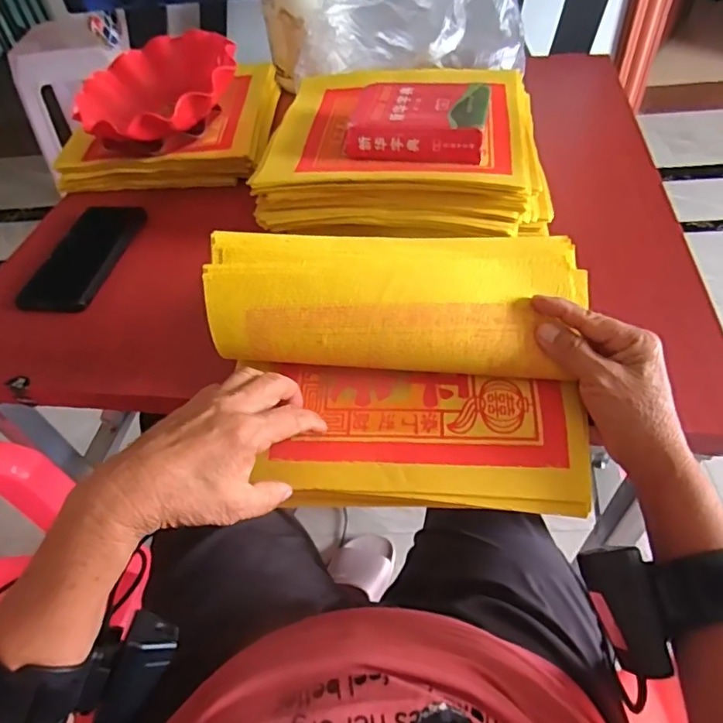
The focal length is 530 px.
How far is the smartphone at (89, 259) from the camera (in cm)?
56.8
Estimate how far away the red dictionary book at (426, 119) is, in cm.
53.8
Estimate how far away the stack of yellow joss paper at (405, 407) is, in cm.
38.4
